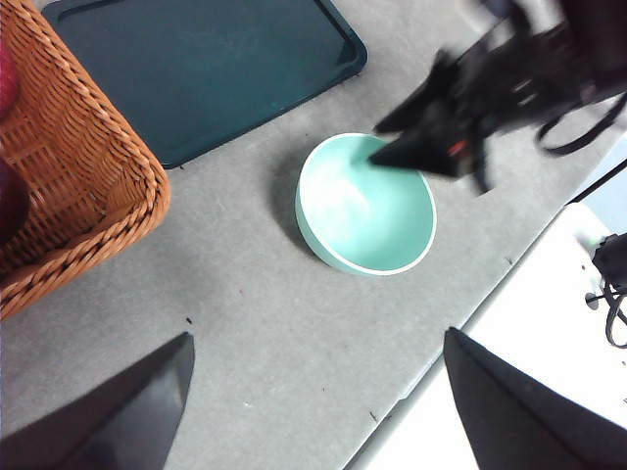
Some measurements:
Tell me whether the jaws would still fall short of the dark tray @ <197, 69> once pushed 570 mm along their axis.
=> No.
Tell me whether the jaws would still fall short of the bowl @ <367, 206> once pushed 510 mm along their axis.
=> No.
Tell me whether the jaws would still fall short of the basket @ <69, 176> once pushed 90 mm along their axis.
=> Yes.
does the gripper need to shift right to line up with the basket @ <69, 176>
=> No.
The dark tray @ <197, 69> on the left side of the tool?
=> Yes.
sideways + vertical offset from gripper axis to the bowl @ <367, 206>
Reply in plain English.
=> To line the gripper up with the bowl @ <367, 206> in its own frame, it should move 4 cm right and 5 cm down.
